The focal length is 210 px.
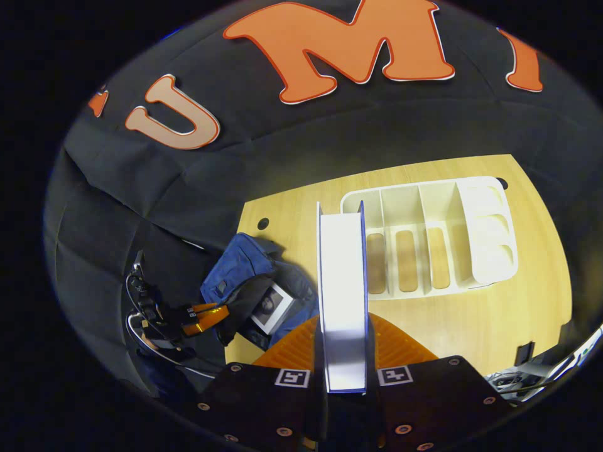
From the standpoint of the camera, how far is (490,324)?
25.2 centimetres

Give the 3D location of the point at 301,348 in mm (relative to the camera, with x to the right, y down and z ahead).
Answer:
(-4, 77, 95)

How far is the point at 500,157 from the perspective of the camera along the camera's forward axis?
1.297 ft

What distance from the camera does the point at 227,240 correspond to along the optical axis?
995 mm

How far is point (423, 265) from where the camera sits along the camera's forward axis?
1.374 ft

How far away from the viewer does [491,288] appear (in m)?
0.288

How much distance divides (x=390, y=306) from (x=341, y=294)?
1.246 feet

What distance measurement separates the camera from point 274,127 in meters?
0.428

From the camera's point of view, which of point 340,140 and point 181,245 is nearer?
point 340,140

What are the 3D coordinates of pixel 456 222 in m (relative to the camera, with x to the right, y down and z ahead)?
(0.334, -0.011, 0.349)

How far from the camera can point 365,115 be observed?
37.3 centimetres

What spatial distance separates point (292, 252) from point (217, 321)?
34.1 centimetres

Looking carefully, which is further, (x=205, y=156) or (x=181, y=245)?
(x=181, y=245)

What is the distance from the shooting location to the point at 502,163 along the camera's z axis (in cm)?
38.4

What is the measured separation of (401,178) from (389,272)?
0.337m

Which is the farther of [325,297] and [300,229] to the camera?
[300,229]

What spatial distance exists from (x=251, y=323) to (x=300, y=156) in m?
0.569
